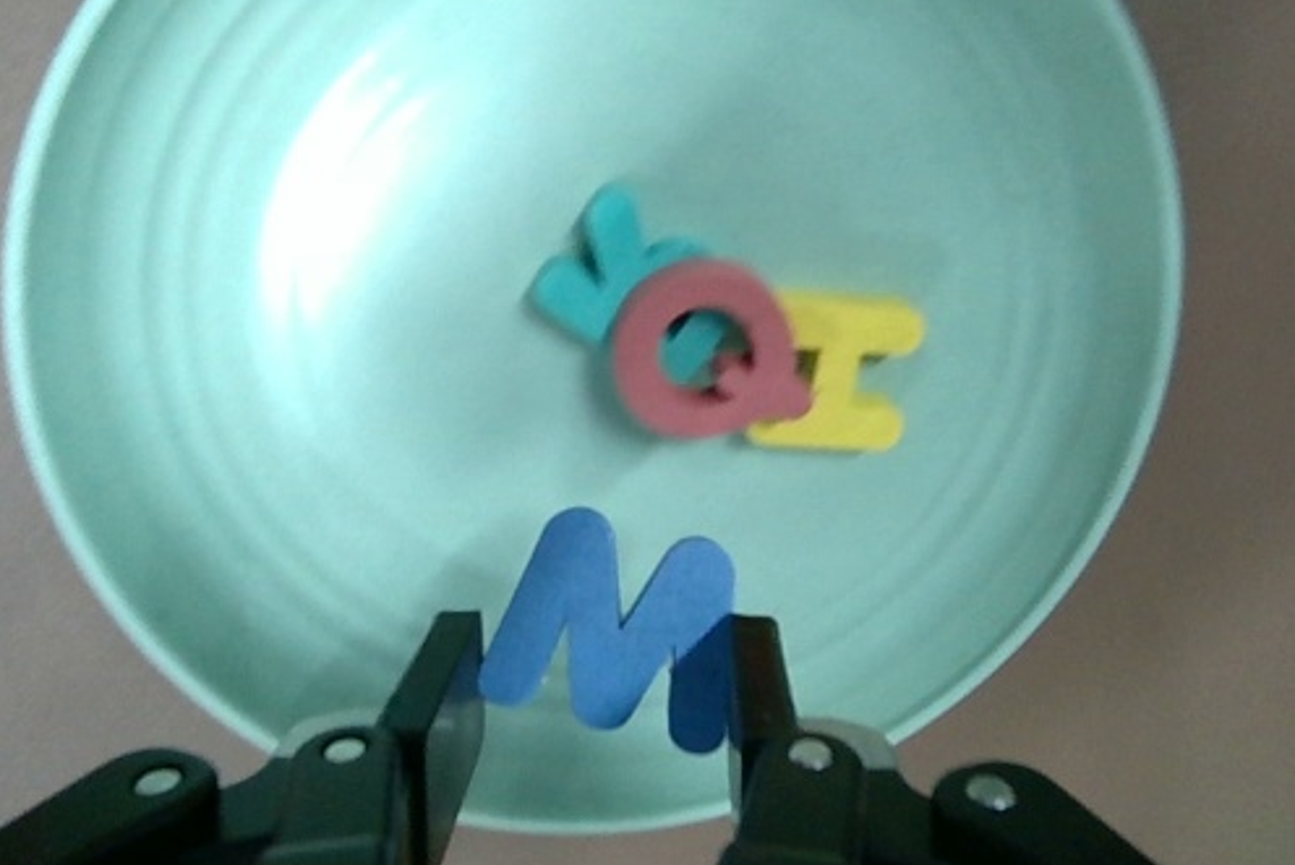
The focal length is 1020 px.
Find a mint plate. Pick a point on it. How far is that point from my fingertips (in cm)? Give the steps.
Where the fingertips would meet: at (602, 702), depth ≈ 16.4 cm
Mint plate: at (163, 74), depth ≈ 16.1 cm
Forward = object depth − fingertip depth = 16.1 − 16.4 = -0.3 cm
Right of the fingertips ≈ -7.0 cm
Down from the fingertips ≈ -10.2 cm
Straight-line distance = √(forward² + right² + down²) = √((-0.3)² + (-7.0)² + (-10.2)²) = 12.4 cm
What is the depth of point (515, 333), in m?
0.194
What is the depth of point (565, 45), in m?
0.178
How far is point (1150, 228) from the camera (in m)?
0.181
